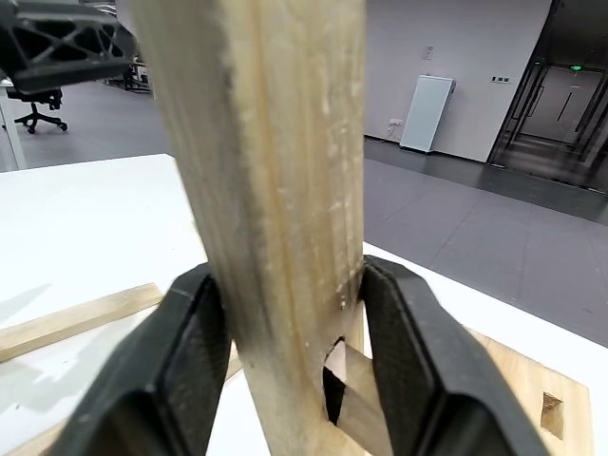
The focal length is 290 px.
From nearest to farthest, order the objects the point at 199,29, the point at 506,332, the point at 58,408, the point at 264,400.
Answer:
the point at 199,29, the point at 264,400, the point at 58,408, the point at 506,332

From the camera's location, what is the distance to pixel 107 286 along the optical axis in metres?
0.275

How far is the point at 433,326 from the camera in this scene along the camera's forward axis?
0.060 m

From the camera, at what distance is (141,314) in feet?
0.835

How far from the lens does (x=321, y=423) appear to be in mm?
87

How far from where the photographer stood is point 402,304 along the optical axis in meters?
0.066

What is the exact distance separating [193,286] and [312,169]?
0.133 ft

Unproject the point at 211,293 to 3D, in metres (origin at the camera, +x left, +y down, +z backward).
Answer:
(0.023, 0.012, -0.072)

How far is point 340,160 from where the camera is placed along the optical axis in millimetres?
66

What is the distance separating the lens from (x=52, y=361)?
0.205m

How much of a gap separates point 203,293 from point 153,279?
25.7 centimetres

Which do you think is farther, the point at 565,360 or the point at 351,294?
the point at 565,360

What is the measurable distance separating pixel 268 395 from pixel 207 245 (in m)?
0.049

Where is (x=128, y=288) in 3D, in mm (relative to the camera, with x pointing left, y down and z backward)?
(164, 41, -274)

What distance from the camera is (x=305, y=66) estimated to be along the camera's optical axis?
0.173 ft

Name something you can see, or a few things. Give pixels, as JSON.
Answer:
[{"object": "green exit sign", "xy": [577, 67]}]

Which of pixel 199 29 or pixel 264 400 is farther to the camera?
pixel 264 400

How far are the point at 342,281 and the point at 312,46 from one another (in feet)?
0.173
